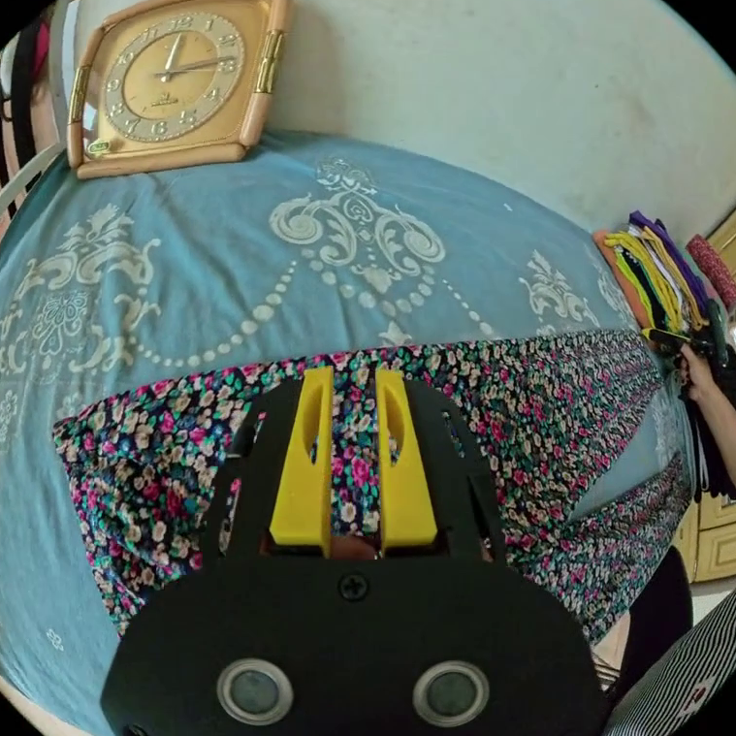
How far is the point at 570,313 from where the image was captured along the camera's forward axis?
0.504 meters

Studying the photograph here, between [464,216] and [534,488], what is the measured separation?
1.696ft

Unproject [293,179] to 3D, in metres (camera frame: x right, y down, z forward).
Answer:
(-0.130, -0.340, 0.416)

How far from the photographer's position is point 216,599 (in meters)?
0.038

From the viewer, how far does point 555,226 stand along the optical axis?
70.6cm

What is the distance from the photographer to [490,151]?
2.003 ft

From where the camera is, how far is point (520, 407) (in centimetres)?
33.8

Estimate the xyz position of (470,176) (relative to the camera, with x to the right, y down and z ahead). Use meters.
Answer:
(0.293, -0.540, 0.634)

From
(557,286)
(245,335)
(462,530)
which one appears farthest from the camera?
(557,286)

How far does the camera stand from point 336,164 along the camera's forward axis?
1.552 ft

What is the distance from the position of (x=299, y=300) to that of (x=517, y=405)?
1.027 feet

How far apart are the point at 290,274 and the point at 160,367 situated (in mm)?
189

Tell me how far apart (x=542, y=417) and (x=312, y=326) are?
338 mm

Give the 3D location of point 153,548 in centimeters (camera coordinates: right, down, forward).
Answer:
(-17.4, 14.6, 14.9)

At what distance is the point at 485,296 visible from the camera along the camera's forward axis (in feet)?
1.380

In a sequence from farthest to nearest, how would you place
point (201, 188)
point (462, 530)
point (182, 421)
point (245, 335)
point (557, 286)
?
point (557, 286), point (201, 188), point (245, 335), point (182, 421), point (462, 530)

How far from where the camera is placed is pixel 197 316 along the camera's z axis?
26.9 cm

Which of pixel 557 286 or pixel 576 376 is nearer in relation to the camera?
pixel 576 376

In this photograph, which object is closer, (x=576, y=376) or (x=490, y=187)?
(x=576, y=376)

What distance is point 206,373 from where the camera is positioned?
9.27 inches

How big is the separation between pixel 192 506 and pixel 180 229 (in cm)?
36.4

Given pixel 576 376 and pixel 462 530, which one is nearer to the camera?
pixel 462 530

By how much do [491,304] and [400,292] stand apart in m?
0.164
